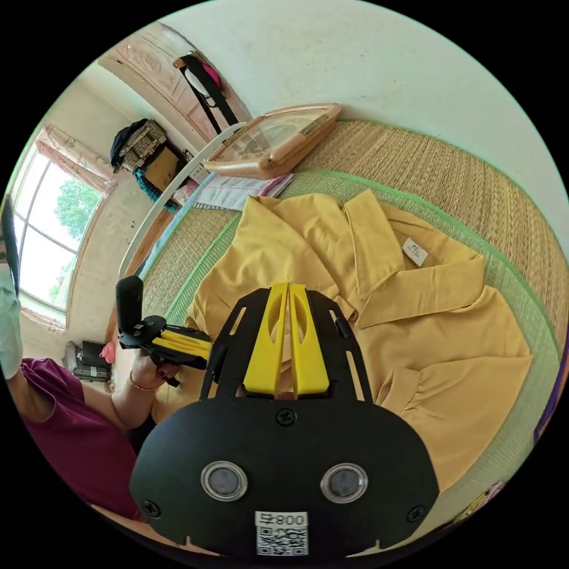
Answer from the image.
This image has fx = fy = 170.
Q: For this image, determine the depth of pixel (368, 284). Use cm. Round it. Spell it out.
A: Twenty centimetres.
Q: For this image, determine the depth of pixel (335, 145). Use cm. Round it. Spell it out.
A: Thirty-seven centimetres.
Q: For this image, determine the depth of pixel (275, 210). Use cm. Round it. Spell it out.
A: Thirty-five centimetres.
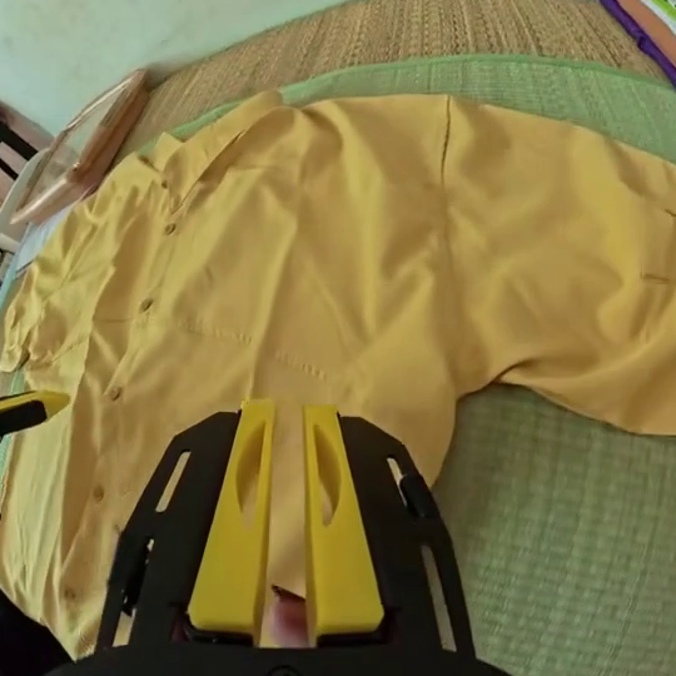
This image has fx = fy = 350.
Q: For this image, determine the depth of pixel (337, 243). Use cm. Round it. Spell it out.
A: Thirty-three centimetres.
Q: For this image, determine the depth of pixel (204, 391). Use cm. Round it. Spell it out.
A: Thirty-two centimetres.
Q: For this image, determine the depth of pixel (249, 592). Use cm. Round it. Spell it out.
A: Five centimetres.
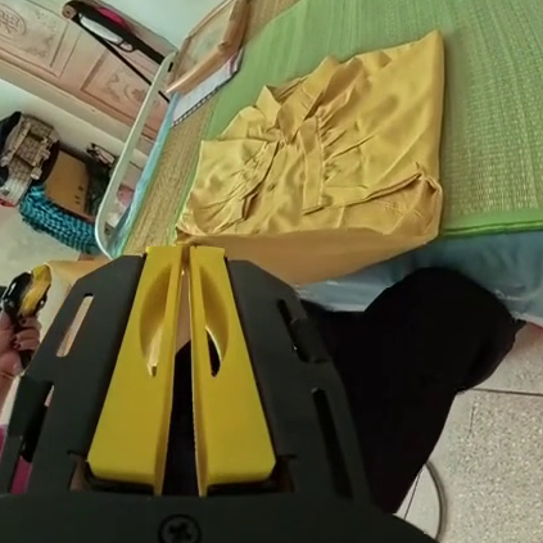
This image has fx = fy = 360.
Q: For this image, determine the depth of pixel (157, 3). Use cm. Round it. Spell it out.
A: One hundred thirty-one centimetres.
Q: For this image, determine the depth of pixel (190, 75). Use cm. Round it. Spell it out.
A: One hundred twenty-two centimetres.
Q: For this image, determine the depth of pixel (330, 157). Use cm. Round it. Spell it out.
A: Sixty-seven centimetres.
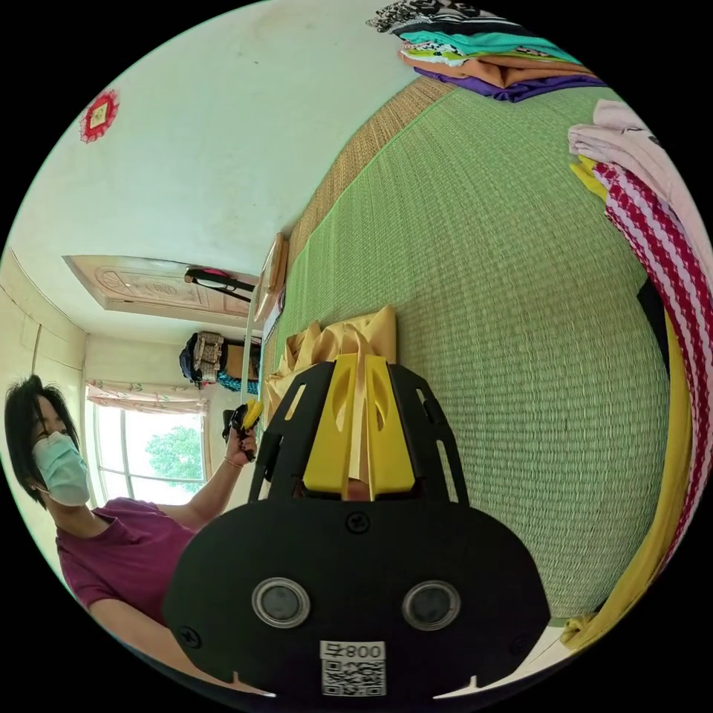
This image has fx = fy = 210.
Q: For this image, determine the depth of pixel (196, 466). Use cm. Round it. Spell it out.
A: Two hundred sixty-six centimetres.
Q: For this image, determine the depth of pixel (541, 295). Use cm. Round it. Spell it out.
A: Fourteen centimetres.
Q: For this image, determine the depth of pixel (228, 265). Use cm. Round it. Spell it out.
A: One hundred twenty-two centimetres.
